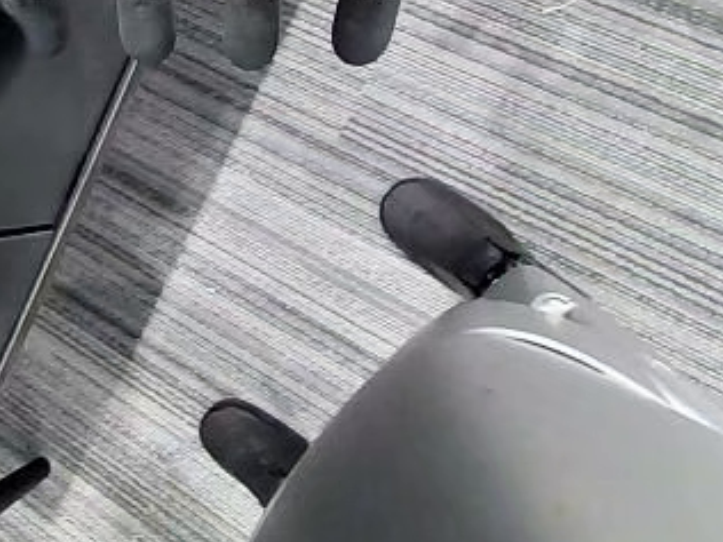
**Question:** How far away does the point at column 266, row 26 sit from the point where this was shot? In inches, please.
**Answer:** Looks like 7.4 inches.

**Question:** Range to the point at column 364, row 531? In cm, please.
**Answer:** Approximately 14.4 centimeters.

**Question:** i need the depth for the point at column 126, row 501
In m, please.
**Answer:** Roughly 0.694 meters.

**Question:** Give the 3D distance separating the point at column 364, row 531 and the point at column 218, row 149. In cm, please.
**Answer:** About 54.6 centimeters, straight-line.

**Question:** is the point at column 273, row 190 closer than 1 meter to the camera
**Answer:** yes

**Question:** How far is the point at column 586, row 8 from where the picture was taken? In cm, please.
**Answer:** It's about 60.2 centimeters away.

